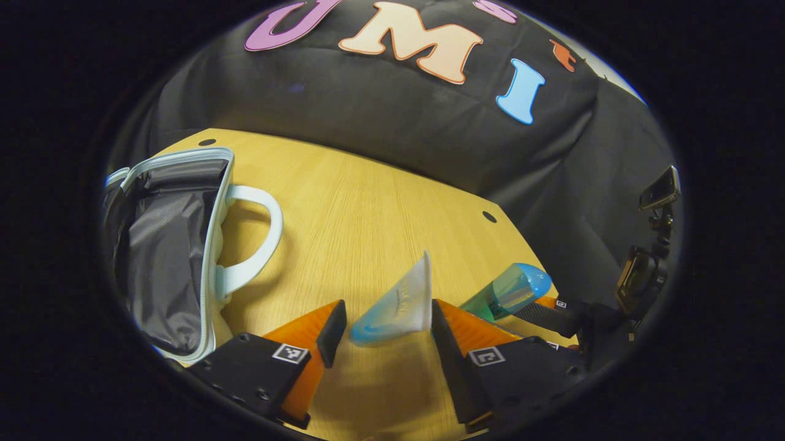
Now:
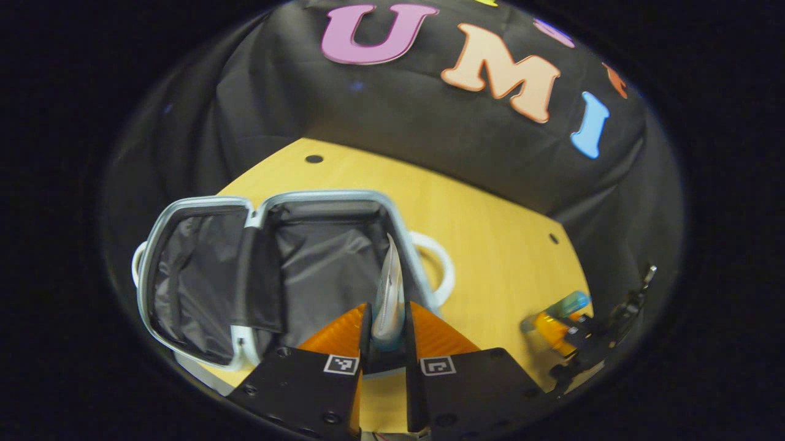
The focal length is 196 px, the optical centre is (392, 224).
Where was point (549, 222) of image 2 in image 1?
[482, 200]
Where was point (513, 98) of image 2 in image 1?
[419, 59]
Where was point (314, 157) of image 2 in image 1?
[208, 141]
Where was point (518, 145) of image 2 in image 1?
[428, 109]
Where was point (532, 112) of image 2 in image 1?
[443, 73]
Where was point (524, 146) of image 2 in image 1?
[435, 109]
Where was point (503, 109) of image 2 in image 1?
[408, 71]
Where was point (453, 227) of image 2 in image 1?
[331, 196]
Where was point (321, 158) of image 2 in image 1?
[214, 141]
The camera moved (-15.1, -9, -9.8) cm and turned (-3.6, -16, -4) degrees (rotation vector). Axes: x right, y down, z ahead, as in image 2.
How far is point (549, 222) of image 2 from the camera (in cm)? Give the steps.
Match in image 1: (482, 200)
Lens distortion: too large to triangulate
Depth by eye ~ 62.6 cm
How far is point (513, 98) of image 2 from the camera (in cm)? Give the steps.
Match in image 1: (419, 59)
Lens distortion: too large to triangulate
Depth by eye ~ 35.4 cm
